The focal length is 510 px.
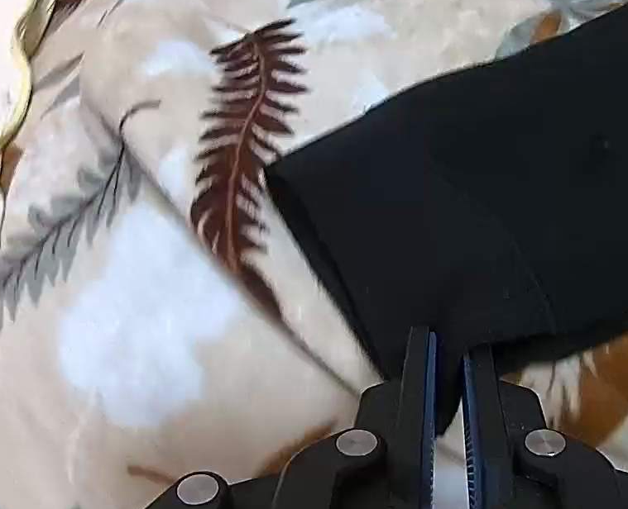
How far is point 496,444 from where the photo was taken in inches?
3.09

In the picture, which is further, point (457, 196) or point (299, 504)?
point (457, 196)

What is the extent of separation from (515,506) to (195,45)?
11.17 inches

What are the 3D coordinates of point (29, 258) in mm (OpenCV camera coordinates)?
(-157, 4, 247)

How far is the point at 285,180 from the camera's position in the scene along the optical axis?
0.641 ft

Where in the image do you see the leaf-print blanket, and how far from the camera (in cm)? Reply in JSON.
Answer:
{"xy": [135, 313], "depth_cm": 20.4}

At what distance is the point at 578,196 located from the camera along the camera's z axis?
6.18 inches

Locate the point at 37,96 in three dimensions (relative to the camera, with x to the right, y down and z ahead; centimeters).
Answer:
(-22.9, -11.7, 35.2)

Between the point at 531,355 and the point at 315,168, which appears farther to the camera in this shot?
the point at 315,168

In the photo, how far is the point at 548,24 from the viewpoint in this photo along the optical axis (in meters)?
0.236

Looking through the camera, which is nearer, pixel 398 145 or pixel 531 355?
pixel 531 355

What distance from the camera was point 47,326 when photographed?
0.710 ft

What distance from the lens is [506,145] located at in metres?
0.174

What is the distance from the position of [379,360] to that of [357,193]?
0.204 feet

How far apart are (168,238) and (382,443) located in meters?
0.164

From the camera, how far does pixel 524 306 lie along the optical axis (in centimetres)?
14.3

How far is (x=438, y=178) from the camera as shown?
0.572 feet

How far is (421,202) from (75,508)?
0.177 m
